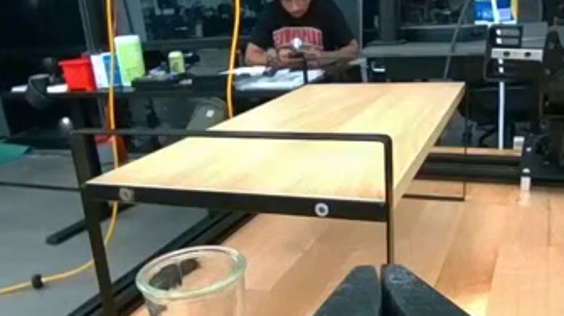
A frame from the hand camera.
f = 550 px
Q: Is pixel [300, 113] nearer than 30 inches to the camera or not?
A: yes
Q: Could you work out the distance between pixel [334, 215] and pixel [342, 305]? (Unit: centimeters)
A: approx. 20.7 centimeters
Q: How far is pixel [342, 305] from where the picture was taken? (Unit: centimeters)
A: approx. 8.3 centimeters
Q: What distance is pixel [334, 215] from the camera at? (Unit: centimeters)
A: approx. 28.9 centimeters
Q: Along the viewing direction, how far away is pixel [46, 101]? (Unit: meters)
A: approx. 2.529 meters
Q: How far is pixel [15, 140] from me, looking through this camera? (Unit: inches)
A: approx. 180.4 inches
